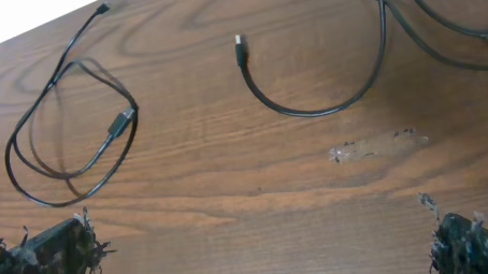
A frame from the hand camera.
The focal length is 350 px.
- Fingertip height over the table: 8.4 inches
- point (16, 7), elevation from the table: 1.7 inches
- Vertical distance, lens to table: 12.1 inches
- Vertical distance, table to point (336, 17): 0.0 inches
